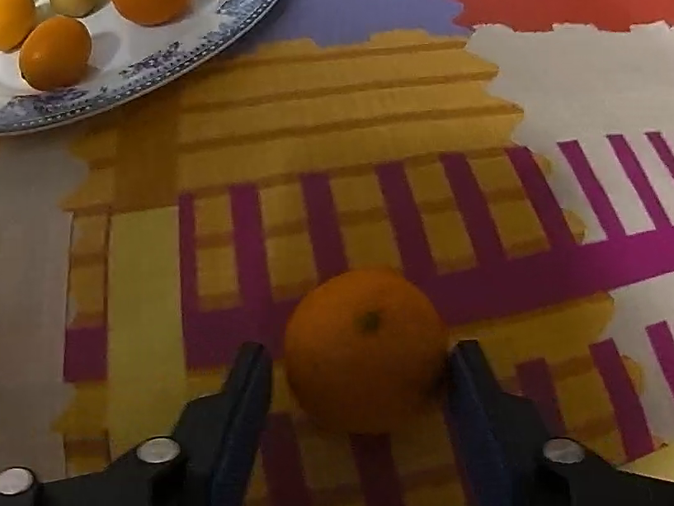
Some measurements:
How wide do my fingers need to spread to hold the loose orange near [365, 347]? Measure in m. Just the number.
0.040
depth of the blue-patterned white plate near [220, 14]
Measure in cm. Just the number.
21.3
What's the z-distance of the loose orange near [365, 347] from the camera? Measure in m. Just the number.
0.107
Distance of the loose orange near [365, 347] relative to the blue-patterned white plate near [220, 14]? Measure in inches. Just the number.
6.8
